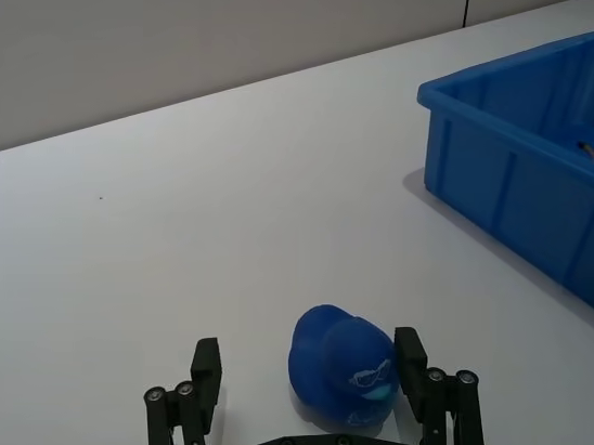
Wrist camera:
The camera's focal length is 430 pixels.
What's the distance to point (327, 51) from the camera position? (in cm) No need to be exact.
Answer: 50 centimetres
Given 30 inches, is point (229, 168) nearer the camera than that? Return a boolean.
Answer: true
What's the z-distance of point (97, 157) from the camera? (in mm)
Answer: 355 millimetres
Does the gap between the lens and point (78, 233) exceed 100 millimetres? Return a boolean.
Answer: true
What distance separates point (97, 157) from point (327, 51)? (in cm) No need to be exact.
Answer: 29 centimetres
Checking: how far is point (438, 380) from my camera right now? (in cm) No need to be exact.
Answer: 16 centimetres
